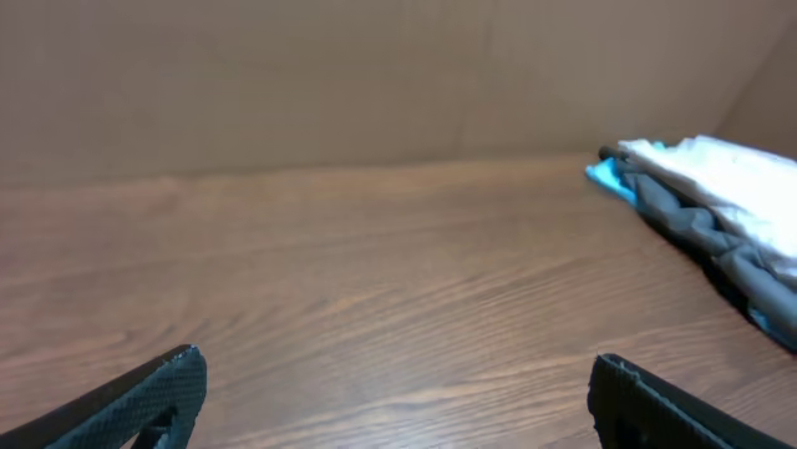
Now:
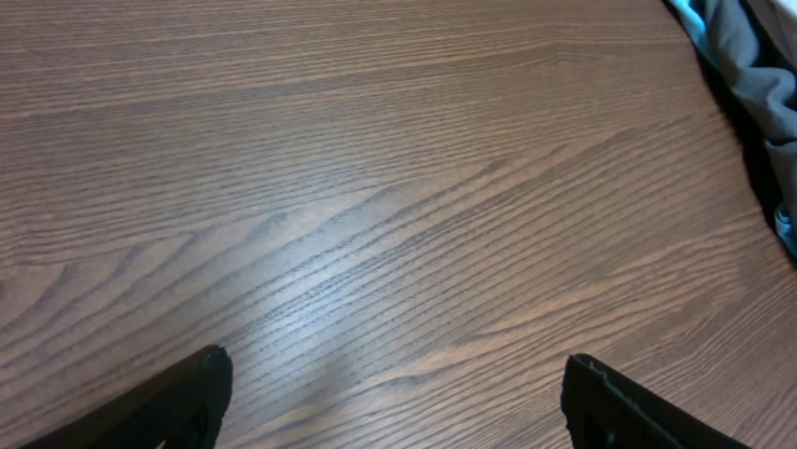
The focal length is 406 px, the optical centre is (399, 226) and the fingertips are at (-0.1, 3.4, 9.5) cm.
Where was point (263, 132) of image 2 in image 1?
[318, 261]
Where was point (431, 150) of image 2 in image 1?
[425, 270]
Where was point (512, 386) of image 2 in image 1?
[496, 421]
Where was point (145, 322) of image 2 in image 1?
[239, 352]
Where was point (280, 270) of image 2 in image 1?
[321, 330]
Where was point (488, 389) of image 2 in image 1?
[474, 421]
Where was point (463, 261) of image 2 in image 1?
[449, 333]
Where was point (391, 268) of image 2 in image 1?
[395, 334]
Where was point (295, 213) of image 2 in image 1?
[334, 300]
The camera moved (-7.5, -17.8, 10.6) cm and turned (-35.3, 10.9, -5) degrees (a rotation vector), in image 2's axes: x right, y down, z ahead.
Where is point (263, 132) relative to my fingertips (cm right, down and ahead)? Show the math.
Match in image 1: (318, 261)
Lens distortion: small
Corrected for the turn = (318, 261) rotated by (35.3, -10.9, 5) degrees = (219, -34)
Disparity in y = -34 - 132 = -166 px
Pixels from centre = -34 - 226 = -260 px
Depth = (focal length * move down - pixels from centre * move ahead) / disparity = (406 * (-17.8) - (-260) * 10.6) / (-166) = (-7226.8 - (-2756)) / (-166) = -4470.8 / (-166) = 26.9 cm
Right of the camera = (x - centre x) * depth / focal length = (263 - 399) * 26.9 / 406 = -9.0 cm
Down from the camera = (y - centre y) * depth / focal length = (132 - 226) * 26.9 / 406 = -6.2 cm
From the fingertips = (right, down, depth) - fingertips = (-9.0, -6.2, 26.9) - (-0.1, 3.4, 9.5) = (-8.9, -9.6, 17.4) cm
Would closing now pinch that exact spot? no
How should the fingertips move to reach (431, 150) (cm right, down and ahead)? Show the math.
Match in image 1: (425, 270)
Lens distortion: small
Corrected for the turn = (425, 270) rotated by (35.3, -10.9, 5) degrees = (351, -3)
Disparity in y = -3 - 150 = -153 px
Pixels from centre = -3 - 226 = -229 px
Depth = (focal length * move down - pixels from centre * move ahead) / disparity = (406 * (-17.8) - (-229) * 10.6) / (-153) = (-7226.8 - (-2427.4)) / (-153) = -4799.4 / (-153) = 31.4 cm
Right of the camera = (x - centre x) * depth / focal length = (431 - 399) * 31.4 / 406 = 2.5 cm
Down from the camera = (y - centre y) * depth / focal length = (150 - 226) * 31.4 / 406 = -5.9 cm
From the fingertips = (right, down, depth) - fingertips = (2.5, -5.9, 31.4) - (-0.1, 3.4, 9.5) = (2.6, -9.3, 21.9) cm
Would closing now pinch that exact spot? no
